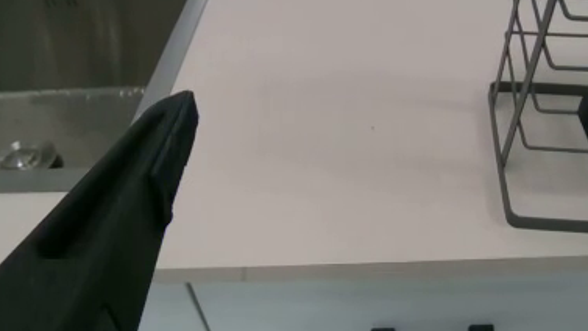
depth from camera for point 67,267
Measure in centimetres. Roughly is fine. 8 centimetres.
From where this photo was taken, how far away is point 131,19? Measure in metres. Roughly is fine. 0.70 metres.
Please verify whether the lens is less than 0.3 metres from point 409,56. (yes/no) No.
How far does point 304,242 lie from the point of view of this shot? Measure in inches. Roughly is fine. 13 inches.
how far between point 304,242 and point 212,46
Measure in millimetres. 263 millimetres.
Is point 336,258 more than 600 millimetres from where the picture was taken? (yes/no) No.
